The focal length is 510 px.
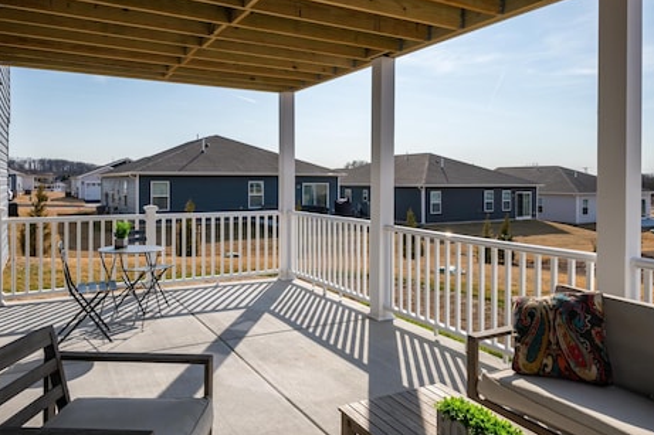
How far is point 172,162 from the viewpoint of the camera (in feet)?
60.1

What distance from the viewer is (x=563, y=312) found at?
262 centimetres

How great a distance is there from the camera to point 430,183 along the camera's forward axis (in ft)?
67.5

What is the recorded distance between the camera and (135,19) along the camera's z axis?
3987mm

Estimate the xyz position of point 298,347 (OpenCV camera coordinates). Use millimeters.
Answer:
(-231, 1066, 4240)

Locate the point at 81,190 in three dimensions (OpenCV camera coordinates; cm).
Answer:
(-1550, -175, 3212)

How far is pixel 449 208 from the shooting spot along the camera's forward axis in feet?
70.7

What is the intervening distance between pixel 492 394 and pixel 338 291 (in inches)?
137

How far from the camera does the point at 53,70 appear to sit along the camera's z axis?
5636mm

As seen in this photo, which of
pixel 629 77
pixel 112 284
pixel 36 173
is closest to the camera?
pixel 629 77

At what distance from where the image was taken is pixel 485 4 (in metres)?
3.56

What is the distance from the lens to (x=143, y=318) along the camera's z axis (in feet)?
17.0

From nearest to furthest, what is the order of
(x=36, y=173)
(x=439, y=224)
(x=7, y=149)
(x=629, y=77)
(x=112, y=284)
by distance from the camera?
(x=629, y=77) < (x=112, y=284) < (x=7, y=149) < (x=439, y=224) < (x=36, y=173)

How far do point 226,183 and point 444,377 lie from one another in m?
16.3

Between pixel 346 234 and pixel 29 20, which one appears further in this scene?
pixel 346 234

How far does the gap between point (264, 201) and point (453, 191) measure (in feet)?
26.5

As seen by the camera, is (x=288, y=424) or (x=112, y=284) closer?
(x=288, y=424)

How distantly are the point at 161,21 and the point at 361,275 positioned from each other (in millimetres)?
3217

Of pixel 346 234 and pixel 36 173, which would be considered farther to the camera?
pixel 36 173

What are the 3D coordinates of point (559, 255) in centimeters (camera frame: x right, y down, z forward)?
(159, 26, 345)

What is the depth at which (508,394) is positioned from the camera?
8.12 feet

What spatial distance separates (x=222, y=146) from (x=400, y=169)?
26.2ft

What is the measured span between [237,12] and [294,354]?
2.72 metres
